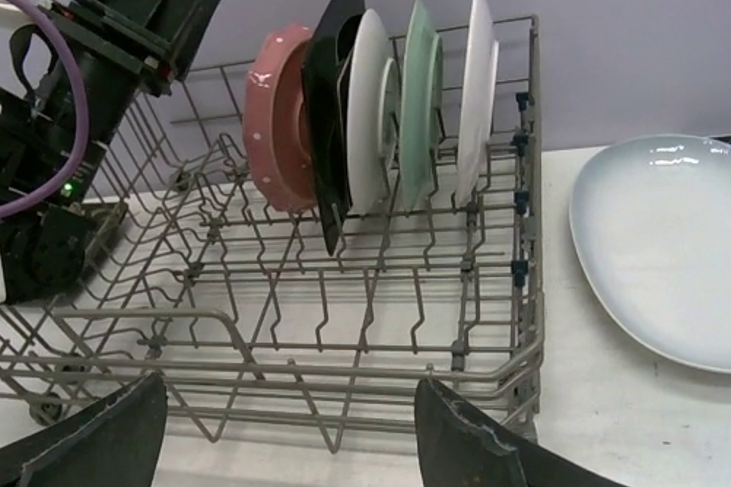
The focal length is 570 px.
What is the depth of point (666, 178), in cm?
58.6
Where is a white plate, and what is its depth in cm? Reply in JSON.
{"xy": [479, 85], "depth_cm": 47.5}
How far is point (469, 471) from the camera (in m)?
0.103
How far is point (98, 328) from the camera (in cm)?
67.9
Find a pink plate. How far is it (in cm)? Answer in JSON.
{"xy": [264, 147], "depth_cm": 50.8}
